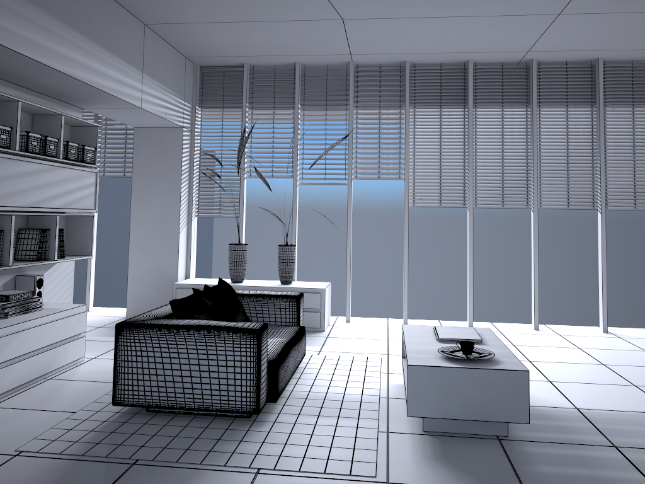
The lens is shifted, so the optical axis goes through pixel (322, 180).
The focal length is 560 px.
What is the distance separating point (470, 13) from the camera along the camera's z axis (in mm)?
5010

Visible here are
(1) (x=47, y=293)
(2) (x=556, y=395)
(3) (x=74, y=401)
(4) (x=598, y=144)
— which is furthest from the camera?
(4) (x=598, y=144)

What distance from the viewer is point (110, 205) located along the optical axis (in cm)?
1401

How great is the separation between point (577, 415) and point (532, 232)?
10.0 feet

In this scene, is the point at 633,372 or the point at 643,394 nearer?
the point at 643,394

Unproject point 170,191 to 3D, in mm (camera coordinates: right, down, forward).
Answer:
(-1771, 136, 6463)

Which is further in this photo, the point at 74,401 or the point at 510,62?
the point at 510,62

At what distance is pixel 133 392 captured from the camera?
3.24 meters

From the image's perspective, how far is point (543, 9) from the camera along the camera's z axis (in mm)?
4875

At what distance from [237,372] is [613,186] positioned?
16.4 ft

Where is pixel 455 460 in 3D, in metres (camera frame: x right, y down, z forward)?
(0.66, 1.39, 2.76)

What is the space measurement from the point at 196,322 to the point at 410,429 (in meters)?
1.38

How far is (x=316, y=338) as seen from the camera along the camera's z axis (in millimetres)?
5491

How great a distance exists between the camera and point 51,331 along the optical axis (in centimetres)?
403

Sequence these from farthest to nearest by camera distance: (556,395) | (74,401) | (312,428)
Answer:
(556,395), (74,401), (312,428)

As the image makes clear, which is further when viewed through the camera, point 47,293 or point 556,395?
point 47,293

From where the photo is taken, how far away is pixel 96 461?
2672 mm

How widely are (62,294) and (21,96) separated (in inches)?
72.9

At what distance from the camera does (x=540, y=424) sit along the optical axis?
3.27 m

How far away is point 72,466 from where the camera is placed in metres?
2.62

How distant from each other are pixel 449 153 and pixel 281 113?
2069 millimetres

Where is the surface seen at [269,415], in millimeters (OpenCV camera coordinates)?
(-319, 1410, 3327)

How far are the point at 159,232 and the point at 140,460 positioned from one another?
396 cm
